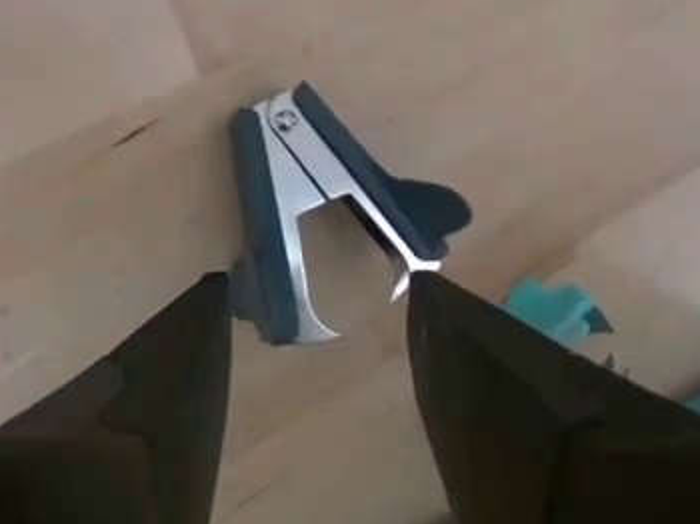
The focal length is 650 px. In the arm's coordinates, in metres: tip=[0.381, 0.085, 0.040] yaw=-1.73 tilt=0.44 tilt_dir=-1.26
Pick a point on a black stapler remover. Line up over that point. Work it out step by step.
Black stapler remover: pixel (307, 167)
Where the gripper would land: (255, 252)
Gap right in the image ~ 0.012 m
Gap up in the image ~ 0.017 m
Image right, in the arm's axes = (cos(yaw), sin(yaw)) = (cos(-1.73), sin(-1.73)) = (-0.159, -0.987)
Image up, in the arm's axes = (-sin(yaw), cos(yaw)) = (0.987, -0.159)
Move = gap right * image right + gap up * image up = 0.012 * (-0.159, -0.987) + 0.017 * (0.987, -0.159) = (0.015, -0.015) m
Goal = tip + move = (0.381, 0.085) + (0.015, -0.015) = (0.396, 0.070) m
Length of the move = sqrt(0.015**2 + (-0.015)**2) = 0.021 m
Lined up before the move (within 0.02 m)? 0.021 >= 0.02, so no
